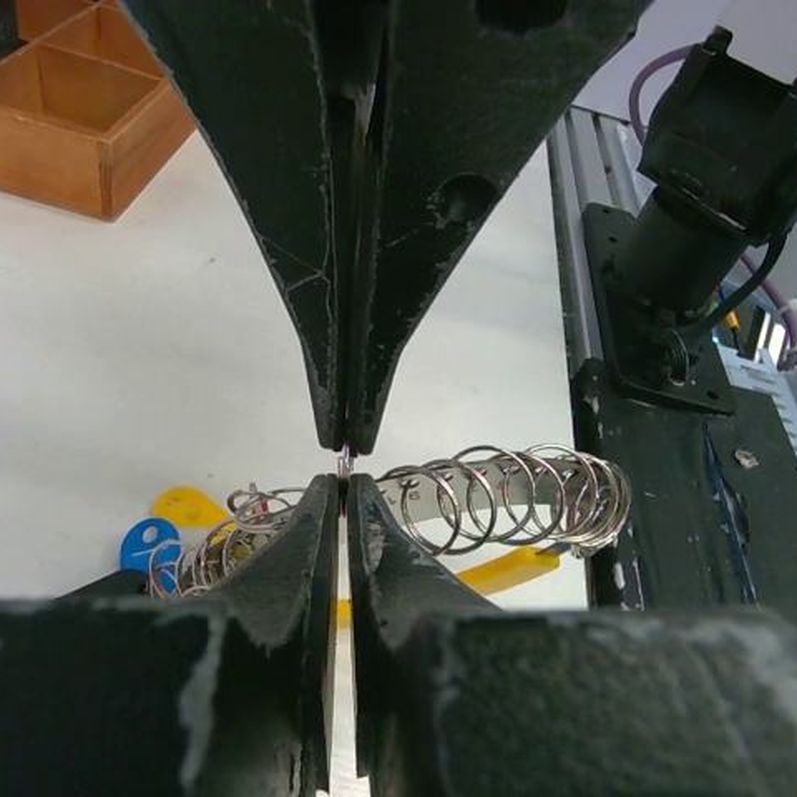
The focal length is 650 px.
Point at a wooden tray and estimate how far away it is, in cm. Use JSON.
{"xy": [17, 117], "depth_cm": 32.6}
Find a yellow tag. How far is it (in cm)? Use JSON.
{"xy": [186, 507], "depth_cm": 25.0}
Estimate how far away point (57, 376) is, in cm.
28.3
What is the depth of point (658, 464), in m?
0.318
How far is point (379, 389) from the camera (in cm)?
12.3
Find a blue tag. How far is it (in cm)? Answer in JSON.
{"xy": [150, 532], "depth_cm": 23.4}
